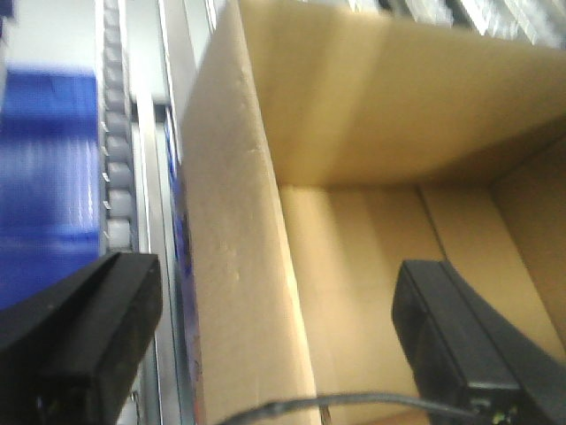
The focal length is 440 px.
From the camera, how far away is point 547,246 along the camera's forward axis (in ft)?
1.581

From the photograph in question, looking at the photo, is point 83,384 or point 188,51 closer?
point 83,384

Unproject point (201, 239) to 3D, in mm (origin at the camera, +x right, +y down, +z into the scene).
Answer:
(-50, 34, 309)

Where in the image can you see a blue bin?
[44, 177]

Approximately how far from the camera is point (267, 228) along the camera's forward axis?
0.219 meters

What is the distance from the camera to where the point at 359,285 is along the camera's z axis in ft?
1.462

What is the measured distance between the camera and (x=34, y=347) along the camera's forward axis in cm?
7.2

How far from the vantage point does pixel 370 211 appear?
499mm

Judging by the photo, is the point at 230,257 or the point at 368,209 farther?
the point at 368,209

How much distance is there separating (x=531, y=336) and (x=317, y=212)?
0.264 meters

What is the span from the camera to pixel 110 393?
0.267 feet

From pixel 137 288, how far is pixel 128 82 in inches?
21.64

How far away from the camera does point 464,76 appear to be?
37.3cm

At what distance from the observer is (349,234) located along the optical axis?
0.474m

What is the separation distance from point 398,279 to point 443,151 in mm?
394

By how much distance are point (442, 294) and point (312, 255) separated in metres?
0.356

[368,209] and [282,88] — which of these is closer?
[282,88]

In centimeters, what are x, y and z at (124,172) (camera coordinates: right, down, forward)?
(-16.5, -2.2, 49.1)
